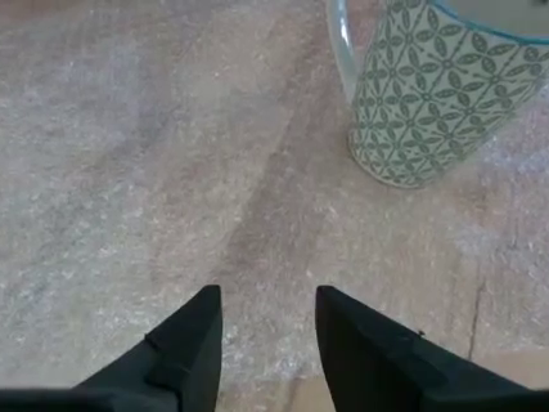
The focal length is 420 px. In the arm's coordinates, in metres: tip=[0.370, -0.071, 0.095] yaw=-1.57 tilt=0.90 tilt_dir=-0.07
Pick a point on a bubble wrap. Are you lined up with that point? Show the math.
Bubble wrap: pixel (52, 168)
Going straight down, the gripper lands at: (239, 386)
Offset right in the image: about -0.110 m
Offset up in the image: about 0.119 m
Image right, in the arm's axes = (cos(yaw), sin(yaw)) = (cos(-1.57), sin(-1.57)) = (0.001, -1.000)
Image up, in the arm's axes = (-sin(yaw), cos(yaw)) = (1.000, 0.001)
Move = offset right * image right + offset up * image up = -0.110 * (0.001, -1.000) + 0.119 * (1.000, 0.001) = (0.119, 0.110) m
New position = tip + move = (0.370, -0.071) + (0.119, 0.110) = (0.489, 0.039) m
Length of the move = sqrt(0.119^2 + 0.110^2) = 0.162 m
Lined up (within 0.02 m)? 0.162 >= 0.02, so no
